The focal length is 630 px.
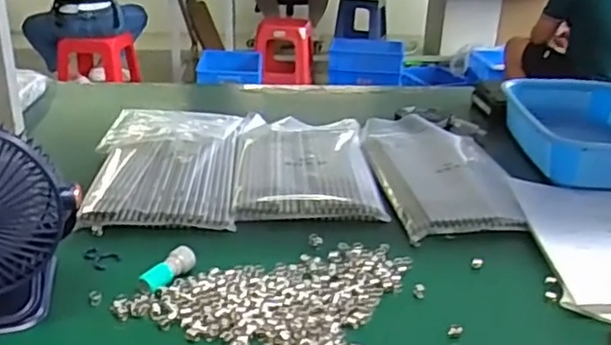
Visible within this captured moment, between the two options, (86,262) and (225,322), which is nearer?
(225,322)

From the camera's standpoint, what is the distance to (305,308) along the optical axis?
0.577 m

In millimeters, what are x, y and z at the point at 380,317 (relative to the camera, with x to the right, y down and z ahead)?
(70, 135, 590)

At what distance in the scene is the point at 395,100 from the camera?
122.6 cm

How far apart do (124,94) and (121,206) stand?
0.504 metres

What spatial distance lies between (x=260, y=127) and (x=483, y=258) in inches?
17.21

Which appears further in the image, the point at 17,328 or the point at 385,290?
the point at 385,290

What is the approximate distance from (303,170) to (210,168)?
125 millimetres

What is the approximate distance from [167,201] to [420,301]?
0.319 metres

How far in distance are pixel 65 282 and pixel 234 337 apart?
0.194 m

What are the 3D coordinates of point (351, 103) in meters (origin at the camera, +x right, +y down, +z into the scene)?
(0.088, -0.131, 1.194)

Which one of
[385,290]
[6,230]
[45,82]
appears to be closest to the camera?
[6,230]

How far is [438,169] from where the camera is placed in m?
0.860

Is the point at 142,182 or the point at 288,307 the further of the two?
the point at 142,182

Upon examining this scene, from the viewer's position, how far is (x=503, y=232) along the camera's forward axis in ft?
2.455

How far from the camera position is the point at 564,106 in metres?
1.120

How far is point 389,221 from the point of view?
29.71 inches

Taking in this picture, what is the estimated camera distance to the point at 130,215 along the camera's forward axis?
72.4cm

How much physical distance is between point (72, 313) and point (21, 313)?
4.3 cm

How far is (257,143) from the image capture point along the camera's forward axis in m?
0.924

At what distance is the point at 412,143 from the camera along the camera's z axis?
3.102ft

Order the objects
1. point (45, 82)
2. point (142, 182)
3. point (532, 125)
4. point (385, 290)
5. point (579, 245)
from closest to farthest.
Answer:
point (385, 290), point (579, 245), point (142, 182), point (532, 125), point (45, 82)

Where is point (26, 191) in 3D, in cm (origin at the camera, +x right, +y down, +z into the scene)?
(-23.6, 1.6, 53.5)
